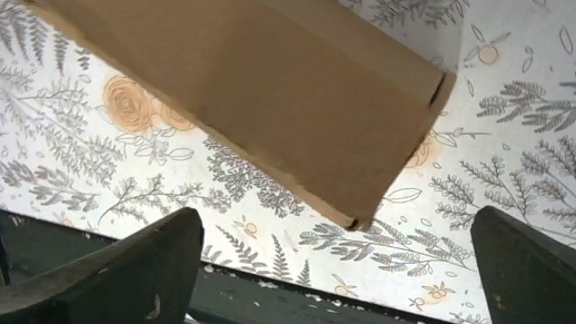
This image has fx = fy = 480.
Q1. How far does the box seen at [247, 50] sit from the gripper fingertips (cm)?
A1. 6.2 centimeters

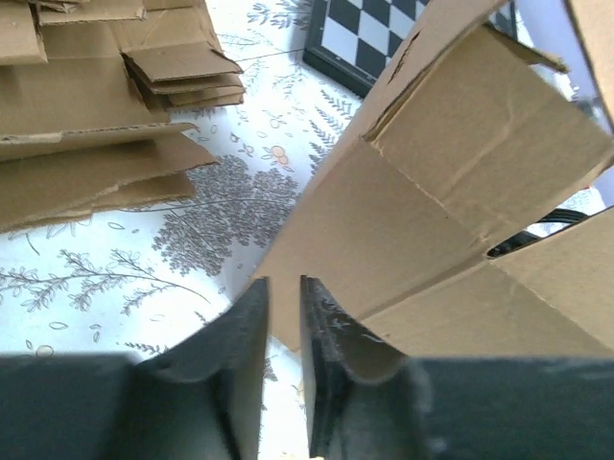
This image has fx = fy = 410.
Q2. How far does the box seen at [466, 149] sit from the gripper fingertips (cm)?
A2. 7.9 centimeters

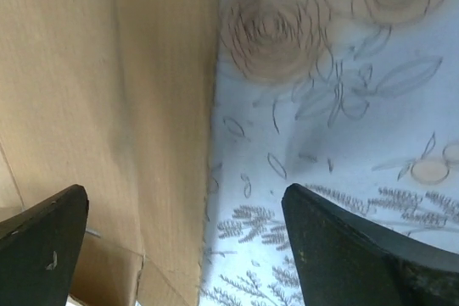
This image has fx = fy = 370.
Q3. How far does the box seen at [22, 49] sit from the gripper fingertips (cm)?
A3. 10.0 centimeters

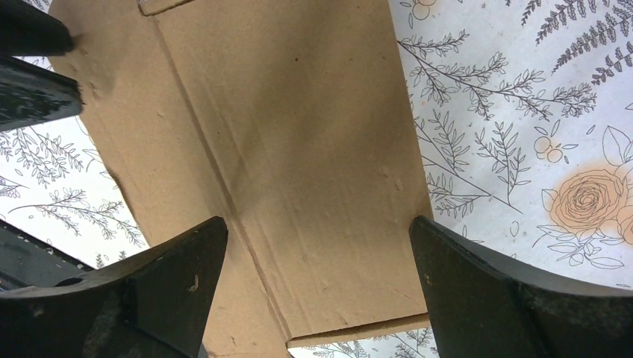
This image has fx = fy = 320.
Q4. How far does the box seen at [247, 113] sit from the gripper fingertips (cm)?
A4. 5.7 centimeters

